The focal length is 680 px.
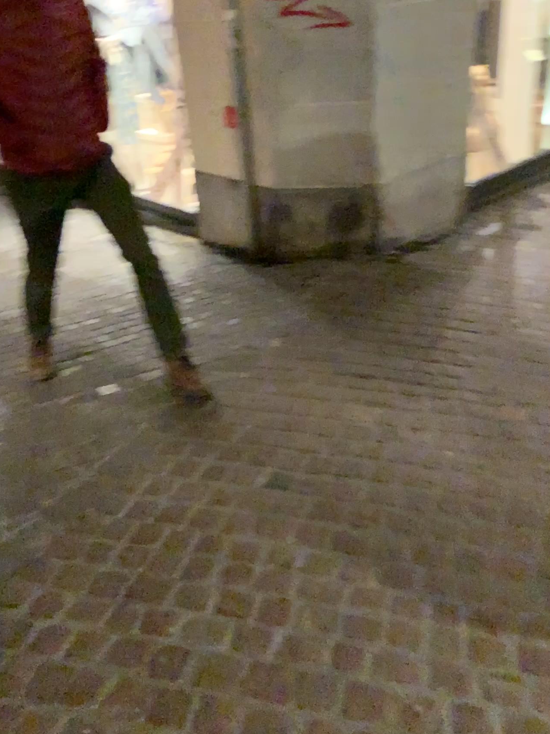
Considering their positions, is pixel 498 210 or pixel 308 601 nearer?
pixel 308 601

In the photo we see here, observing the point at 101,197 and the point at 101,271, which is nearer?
the point at 101,197

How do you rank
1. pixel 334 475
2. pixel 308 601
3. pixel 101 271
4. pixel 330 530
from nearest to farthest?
pixel 308 601 → pixel 330 530 → pixel 334 475 → pixel 101 271

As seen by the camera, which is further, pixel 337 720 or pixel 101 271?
pixel 101 271

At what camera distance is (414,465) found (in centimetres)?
218

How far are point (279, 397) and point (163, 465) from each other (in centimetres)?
57

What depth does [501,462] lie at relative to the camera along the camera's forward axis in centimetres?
217

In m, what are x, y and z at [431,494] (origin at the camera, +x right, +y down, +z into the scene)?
(0.47, 0.38, 2.05)

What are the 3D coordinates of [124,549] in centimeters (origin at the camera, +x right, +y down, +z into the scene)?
(-42, 51, 190)

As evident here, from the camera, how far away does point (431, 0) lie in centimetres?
370

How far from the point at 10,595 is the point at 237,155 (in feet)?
10.3

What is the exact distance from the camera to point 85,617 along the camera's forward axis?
1675 mm

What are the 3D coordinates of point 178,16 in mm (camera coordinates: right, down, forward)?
(-582, -2129, 4113)

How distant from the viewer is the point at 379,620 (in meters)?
1.63

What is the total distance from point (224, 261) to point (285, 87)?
1.13 meters

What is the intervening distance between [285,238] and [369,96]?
95cm

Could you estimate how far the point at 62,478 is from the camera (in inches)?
88.1

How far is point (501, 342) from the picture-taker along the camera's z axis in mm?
2944

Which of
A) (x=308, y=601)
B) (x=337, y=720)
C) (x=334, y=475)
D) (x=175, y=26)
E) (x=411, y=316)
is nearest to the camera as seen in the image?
(x=337, y=720)

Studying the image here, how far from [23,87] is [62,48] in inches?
7.5

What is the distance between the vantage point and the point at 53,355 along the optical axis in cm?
318

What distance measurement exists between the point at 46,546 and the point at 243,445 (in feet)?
2.35

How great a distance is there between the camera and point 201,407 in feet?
8.51
